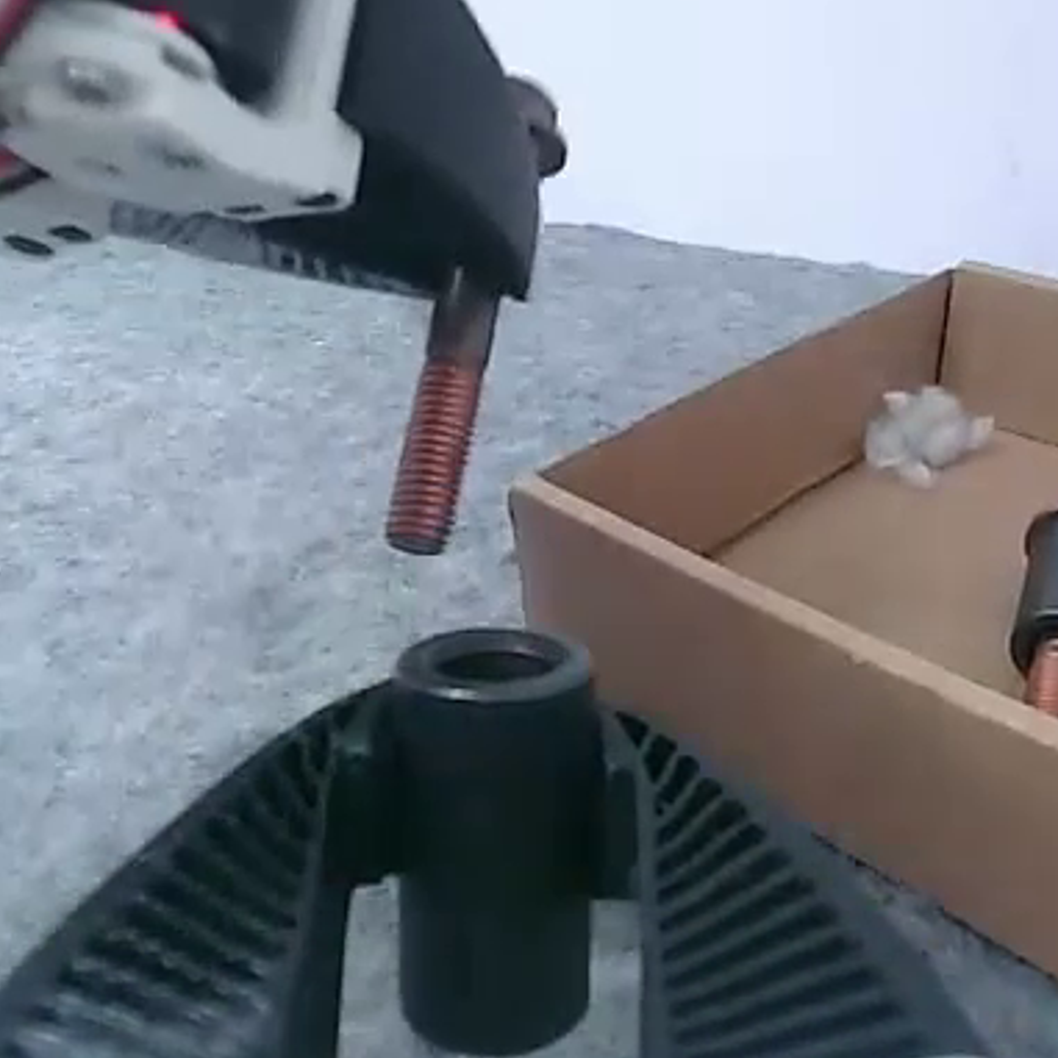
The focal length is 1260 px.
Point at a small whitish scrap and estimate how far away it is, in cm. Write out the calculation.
Location: (923, 431)
Endpoints: (905, 480), (950, 391)
Size in pixels = √((950 - 905)² + (480 - 391)²) = 100 px
Physical size ≈ 2.4 cm
Depth = focal length × physical size / size in pixels = 1260 × 2.4 / 100 = 30.2 cm
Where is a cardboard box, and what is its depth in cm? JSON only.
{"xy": [795, 606], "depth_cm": 18.0}
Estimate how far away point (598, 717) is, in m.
0.121
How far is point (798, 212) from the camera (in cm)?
42.9
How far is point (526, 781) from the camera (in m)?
0.113
